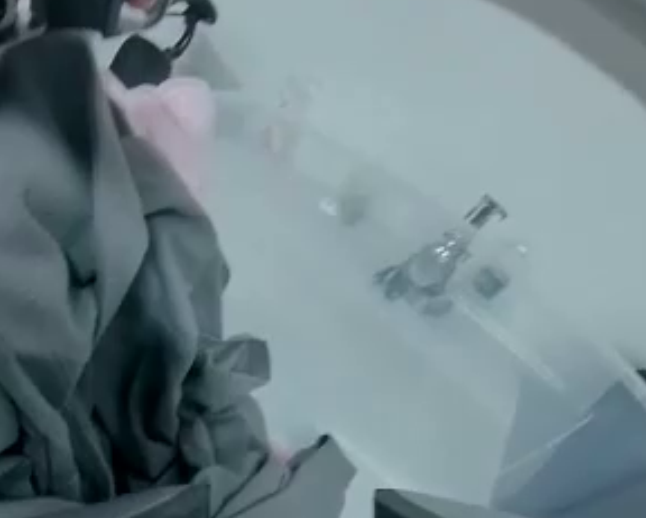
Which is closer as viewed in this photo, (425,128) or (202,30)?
(425,128)

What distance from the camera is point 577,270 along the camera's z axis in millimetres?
671

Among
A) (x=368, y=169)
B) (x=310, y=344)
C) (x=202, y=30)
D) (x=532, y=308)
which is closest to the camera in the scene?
(x=310, y=344)

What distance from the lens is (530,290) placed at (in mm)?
738

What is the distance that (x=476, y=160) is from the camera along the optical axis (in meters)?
0.74

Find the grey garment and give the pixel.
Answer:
(7,281)

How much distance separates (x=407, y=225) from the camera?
87.6 centimetres

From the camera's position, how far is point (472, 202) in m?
0.77

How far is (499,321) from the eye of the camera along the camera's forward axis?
76.2cm

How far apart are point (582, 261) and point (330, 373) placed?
0.60 m

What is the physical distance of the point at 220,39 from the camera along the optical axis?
1.01m

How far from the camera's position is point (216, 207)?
72.7 centimetres

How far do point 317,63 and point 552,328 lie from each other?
88.6cm

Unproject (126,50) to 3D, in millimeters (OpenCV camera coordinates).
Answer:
(-630, -730, 979)

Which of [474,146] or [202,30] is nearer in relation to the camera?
[474,146]

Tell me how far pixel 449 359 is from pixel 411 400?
14.7 centimetres

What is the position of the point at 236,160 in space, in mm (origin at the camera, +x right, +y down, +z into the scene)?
(-230, -273, 908)

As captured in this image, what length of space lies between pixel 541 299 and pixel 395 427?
1.609 ft
